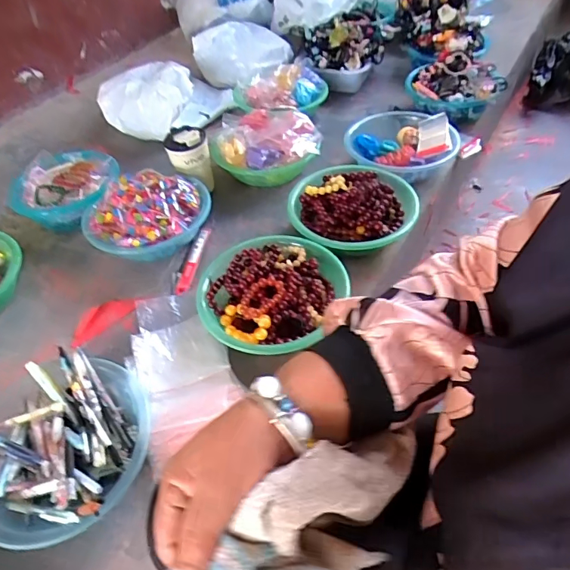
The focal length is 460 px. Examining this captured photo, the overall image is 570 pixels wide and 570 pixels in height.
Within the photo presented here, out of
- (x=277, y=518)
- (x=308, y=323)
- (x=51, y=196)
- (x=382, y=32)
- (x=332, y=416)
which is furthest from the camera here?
(x=382, y=32)

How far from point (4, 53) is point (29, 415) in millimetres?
1205

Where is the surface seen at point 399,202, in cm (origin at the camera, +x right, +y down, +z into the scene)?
(21.6, -15.5, 87.5)

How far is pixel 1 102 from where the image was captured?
4.433 feet

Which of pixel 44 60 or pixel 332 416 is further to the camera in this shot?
pixel 44 60

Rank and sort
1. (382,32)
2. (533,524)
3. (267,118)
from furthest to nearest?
(382,32) → (267,118) → (533,524)

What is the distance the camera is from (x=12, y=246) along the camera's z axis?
897 millimetres

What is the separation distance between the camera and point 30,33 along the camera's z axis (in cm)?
140.3

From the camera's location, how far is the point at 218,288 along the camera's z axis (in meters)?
0.773

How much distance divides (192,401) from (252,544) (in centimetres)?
41.8

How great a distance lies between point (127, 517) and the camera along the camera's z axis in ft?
1.958

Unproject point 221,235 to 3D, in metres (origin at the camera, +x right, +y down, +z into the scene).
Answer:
(-0.134, -0.104, 0.972)

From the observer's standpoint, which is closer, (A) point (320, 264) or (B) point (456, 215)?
(A) point (320, 264)

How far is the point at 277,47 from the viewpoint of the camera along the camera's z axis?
1374 millimetres

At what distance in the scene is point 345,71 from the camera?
126.1 centimetres

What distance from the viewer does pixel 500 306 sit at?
248mm

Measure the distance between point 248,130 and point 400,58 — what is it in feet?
2.011

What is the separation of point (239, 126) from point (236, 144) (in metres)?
0.082

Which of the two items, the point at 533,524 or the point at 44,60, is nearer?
the point at 533,524

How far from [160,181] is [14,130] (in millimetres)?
729

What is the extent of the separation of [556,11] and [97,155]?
68.58 inches

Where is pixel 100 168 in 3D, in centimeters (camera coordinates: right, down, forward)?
(-39.1, -24.7, 98.3)

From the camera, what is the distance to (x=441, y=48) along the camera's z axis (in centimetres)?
124.0
